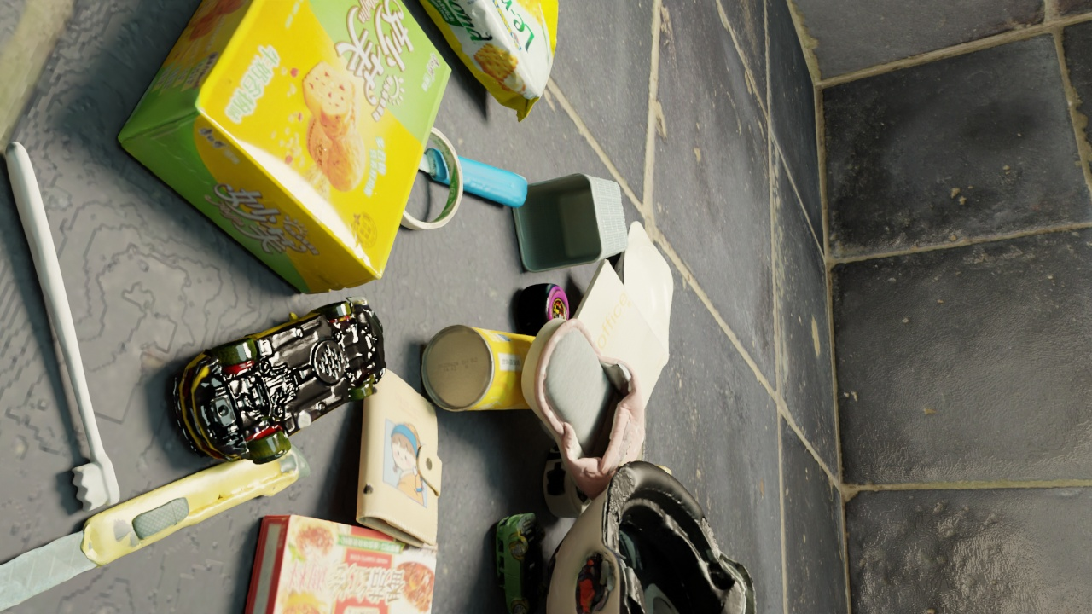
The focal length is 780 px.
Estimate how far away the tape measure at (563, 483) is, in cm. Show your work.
Opposite edges: (548, 452), (585, 509)
Real size ≈ 7.0 cm
Size in the image = √((585 - 548)² + (509 - 452)²) = 68 px
Depth = focal length · real size / size in the image = 780 · 7.0 / 68 = 80.3 cm
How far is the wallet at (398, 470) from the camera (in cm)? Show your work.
Opposite edges: (405, 381), (395, 538)
Real size ≈ 11.4 cm
Size in the image = √((405 - 395)² + (538 - 381)²) = 157 px
Depth = focal length · real size / size in the image = 780 · 11.4 / 157 = 56.6 cm
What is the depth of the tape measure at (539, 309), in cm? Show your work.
Opposite edges: (515, 309), (570, 310)
Real size ≈ 5.6 cm
Size in the image = √((570 - 515)² + (310 - 309)²) = 55 px
Depth = focal length · real size / size in the image = 780 · 5.6 / 55 = 79.4 cm
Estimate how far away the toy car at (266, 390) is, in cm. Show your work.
Opposite edges: (179, 428), (384, 344)
Real size ≈ 13.8 cm
Size in the image = √((384 - 179)² + (428 - 344)²) = 222 px
Depth = focal length · real size / size in the image = 780 · 13.8 / 222 = 48.5 cm
